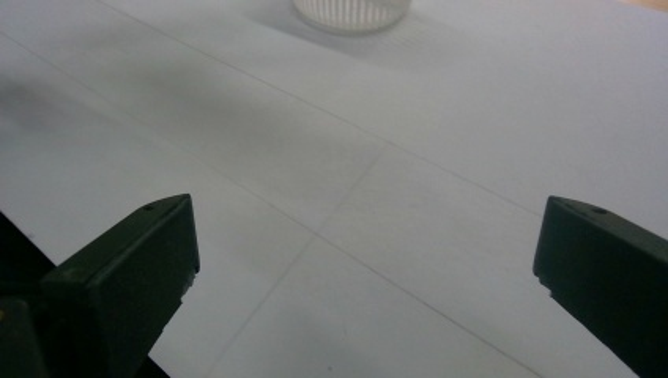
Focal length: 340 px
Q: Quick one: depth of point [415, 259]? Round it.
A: Around 21 cm.
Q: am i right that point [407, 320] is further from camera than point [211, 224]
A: No.
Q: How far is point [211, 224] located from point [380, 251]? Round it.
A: Around 11 cm.
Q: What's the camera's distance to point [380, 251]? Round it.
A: Around 21 cm.
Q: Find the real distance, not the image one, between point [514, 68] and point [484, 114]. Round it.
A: Around 7 cm.
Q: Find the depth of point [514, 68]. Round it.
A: Around 30 cm.
